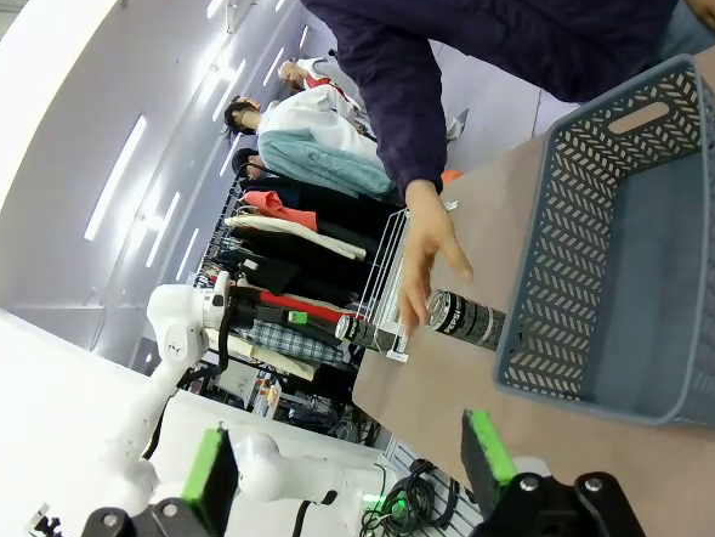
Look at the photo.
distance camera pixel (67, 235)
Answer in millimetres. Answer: 2774 mm
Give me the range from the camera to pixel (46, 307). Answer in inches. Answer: 107.1 in
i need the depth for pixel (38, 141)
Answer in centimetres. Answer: 211.2 cm
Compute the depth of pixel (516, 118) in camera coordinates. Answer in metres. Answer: 2.789 m
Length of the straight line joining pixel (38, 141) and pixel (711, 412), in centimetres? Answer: 303.5 cm
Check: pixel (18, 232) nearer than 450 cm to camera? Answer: Yes
